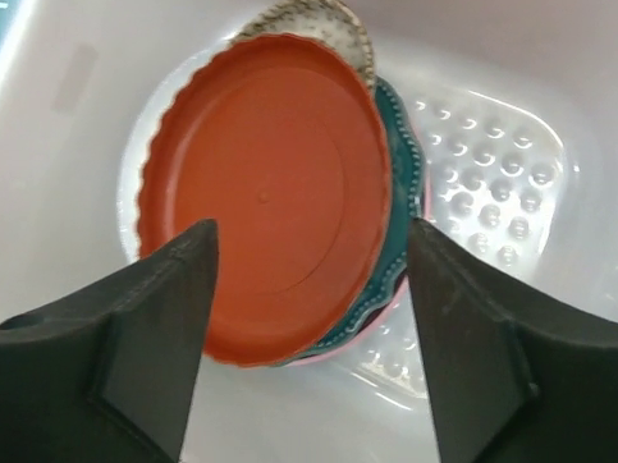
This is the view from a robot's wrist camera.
fingertip distance (the red plate at (265, 198)): 13 centimeters
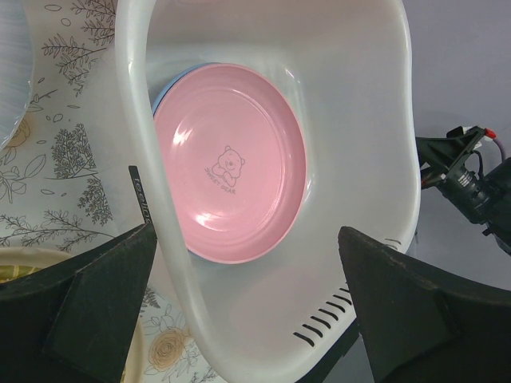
fingertip distance (the blue plate at (160, 96)): 17 centimeters
